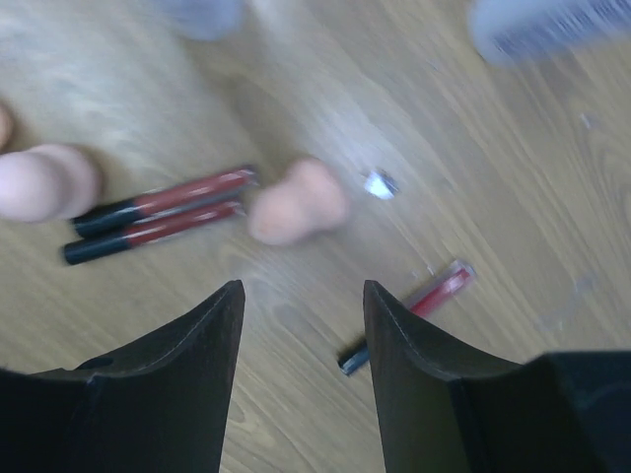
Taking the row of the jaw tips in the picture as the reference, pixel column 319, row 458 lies below it.
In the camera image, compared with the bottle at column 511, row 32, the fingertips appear lower.
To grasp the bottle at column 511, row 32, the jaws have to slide right.
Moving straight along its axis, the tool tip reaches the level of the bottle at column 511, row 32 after 0.105 metres.
